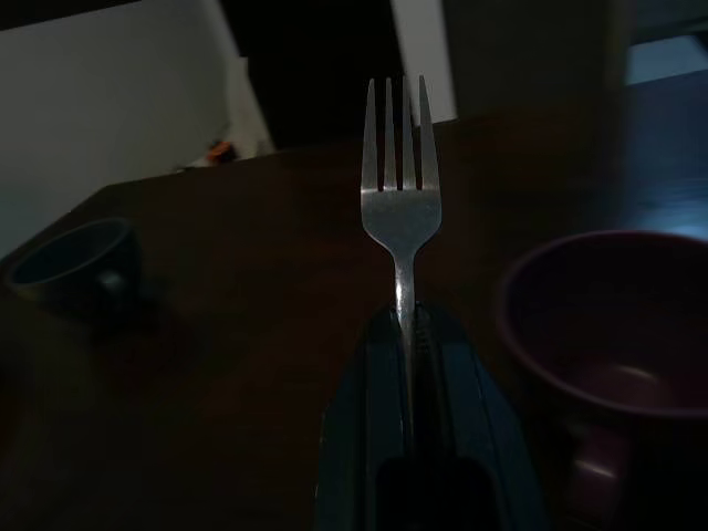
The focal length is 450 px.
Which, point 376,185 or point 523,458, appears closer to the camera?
point 523,458

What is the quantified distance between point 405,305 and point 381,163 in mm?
49

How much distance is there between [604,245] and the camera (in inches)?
8.15

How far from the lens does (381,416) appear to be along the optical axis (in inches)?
2.77

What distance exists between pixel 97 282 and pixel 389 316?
303mm

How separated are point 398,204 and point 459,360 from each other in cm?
5.4

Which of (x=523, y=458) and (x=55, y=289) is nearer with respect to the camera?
(x=523, y=458)

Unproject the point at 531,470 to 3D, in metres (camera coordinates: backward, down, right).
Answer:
(-0.064, 0.030, 0.026)

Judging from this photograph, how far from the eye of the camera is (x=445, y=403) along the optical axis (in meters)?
0.07

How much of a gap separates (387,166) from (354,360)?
64 millimetres

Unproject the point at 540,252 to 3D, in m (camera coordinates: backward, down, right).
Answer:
(-0.206, -0.005, 0.086)

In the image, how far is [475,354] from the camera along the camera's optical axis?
0.269ft

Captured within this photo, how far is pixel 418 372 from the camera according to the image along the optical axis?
0.278 feet

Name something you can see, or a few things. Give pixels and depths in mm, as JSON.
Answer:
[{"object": "fork", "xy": [401, 211], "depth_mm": 121}]

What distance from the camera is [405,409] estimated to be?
0.07 metres

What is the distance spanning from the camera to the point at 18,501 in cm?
24.4

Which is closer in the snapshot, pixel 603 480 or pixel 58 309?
pixel 603 480

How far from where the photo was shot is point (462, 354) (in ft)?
0.27
